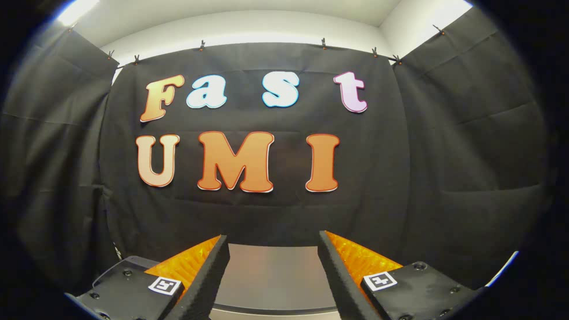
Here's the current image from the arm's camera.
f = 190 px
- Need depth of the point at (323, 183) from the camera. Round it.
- about 89 cm
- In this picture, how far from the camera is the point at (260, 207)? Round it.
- about 85 cm
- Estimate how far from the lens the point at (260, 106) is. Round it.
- about 93 cm
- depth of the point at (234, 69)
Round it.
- about 98 cm
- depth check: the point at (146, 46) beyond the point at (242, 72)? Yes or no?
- yes
